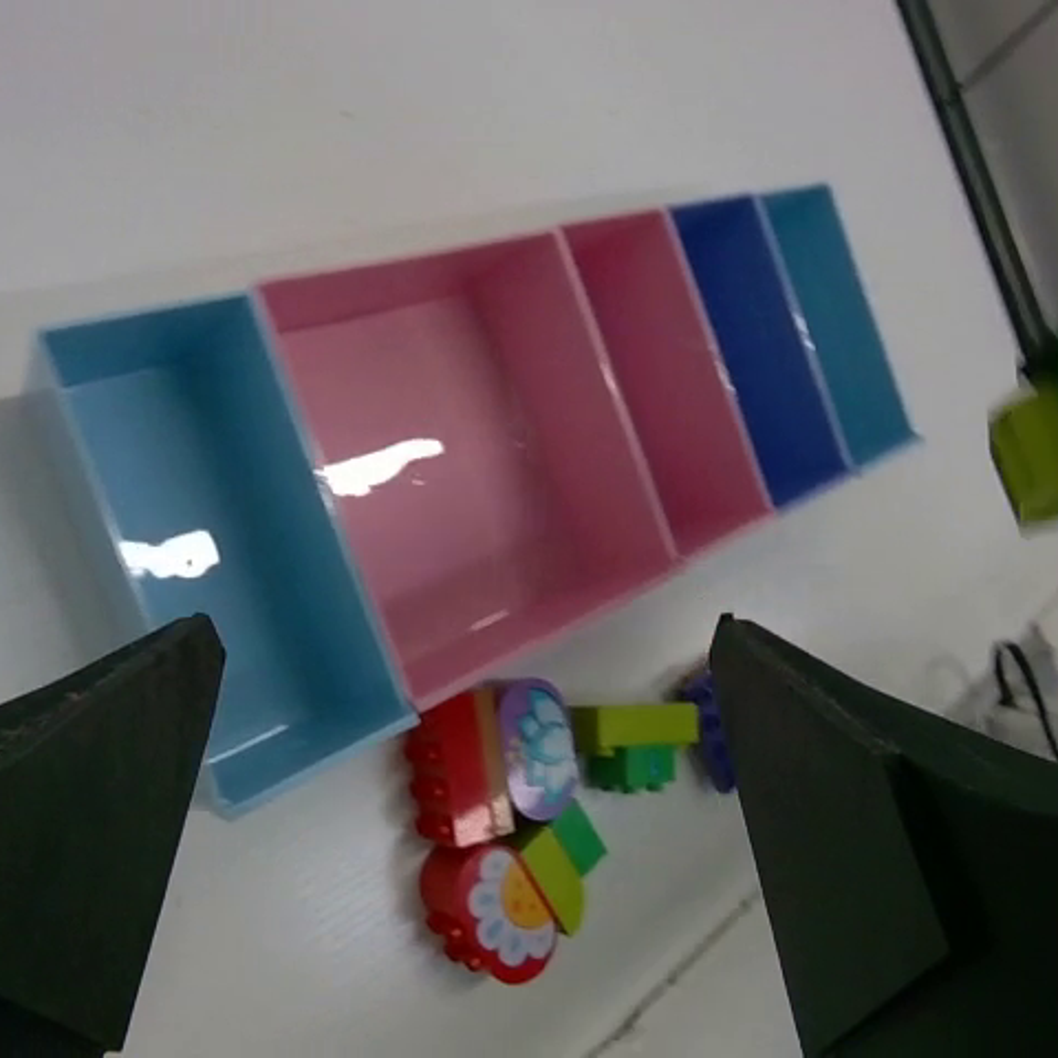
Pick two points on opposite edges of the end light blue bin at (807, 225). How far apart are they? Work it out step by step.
Actual size ≈ 16.7 cm
Edge pixels: (795, 191), (884, 452)
Apparent size = √((884 − 795)² + (452 − 191)²) = 276 px
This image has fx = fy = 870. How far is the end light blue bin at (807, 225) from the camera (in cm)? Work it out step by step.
Depth = focal length × actual size ÷ apparent size = 870 × 16.7 ÷ 276 = 52.6 cm
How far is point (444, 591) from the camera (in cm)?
40.8
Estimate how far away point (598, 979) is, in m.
0.420
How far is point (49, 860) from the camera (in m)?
0.096
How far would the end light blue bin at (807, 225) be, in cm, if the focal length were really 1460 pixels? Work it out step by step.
Depth = focal length × actual size ÷ apparent size = 1460 × 16.7 ÷ 276 = 88.3 cm
